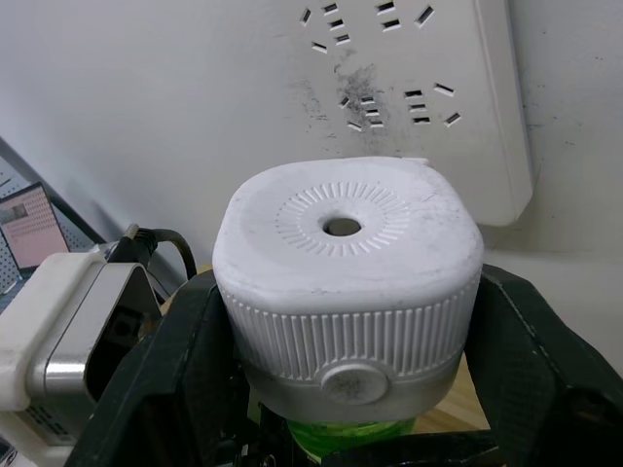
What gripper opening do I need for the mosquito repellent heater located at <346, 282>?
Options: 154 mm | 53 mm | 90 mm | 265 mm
53 mm
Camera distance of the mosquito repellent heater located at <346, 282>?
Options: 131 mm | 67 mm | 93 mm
67 mm
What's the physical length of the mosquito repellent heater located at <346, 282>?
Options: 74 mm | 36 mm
74 mm
